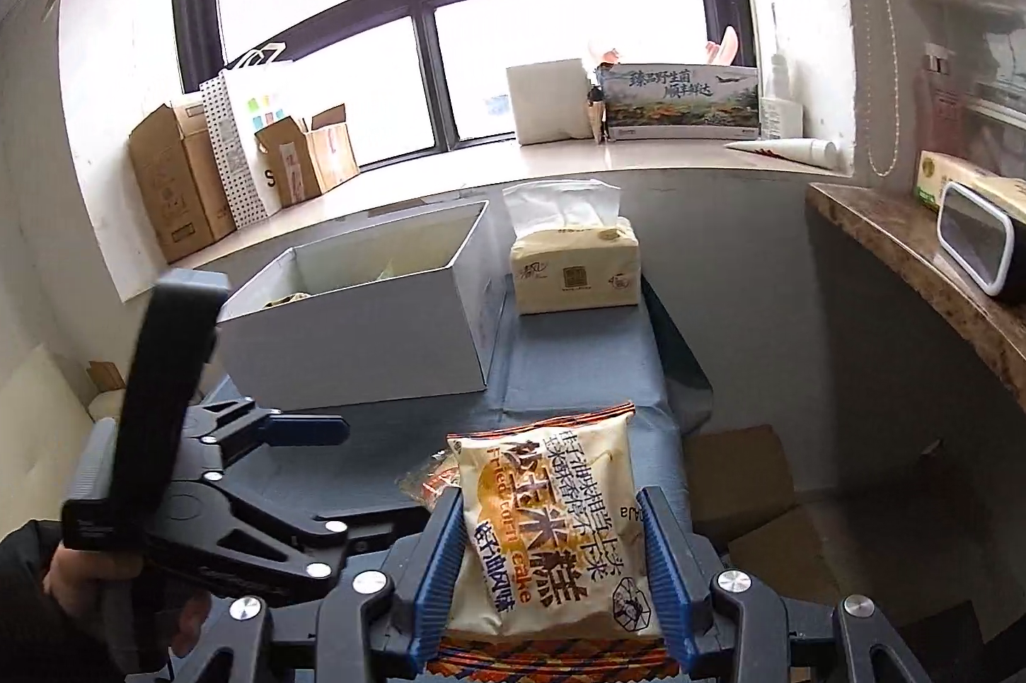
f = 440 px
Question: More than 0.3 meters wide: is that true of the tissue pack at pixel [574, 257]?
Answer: No

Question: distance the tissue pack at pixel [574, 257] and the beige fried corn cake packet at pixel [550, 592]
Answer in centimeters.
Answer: I'd say 38.7 centimeters.

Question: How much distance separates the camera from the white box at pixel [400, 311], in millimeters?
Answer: I'd estimate 334 millimeters.

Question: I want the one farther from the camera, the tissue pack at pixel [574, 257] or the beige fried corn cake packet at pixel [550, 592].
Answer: I'd go with the tissue pack.

